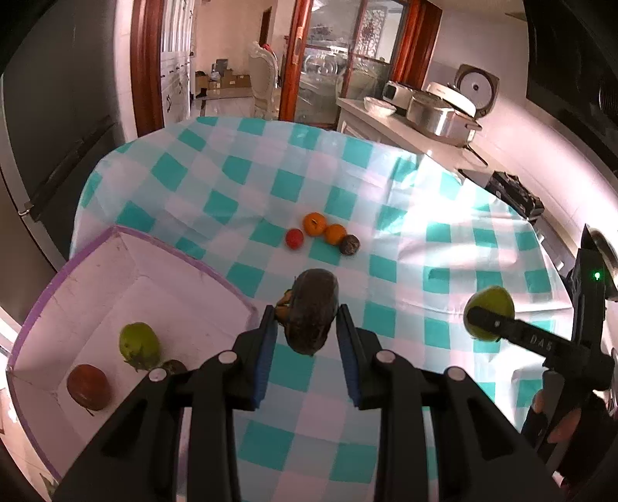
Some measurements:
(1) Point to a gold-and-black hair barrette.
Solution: I don't see the gold-and-black hair barrette anywhere in the frame.
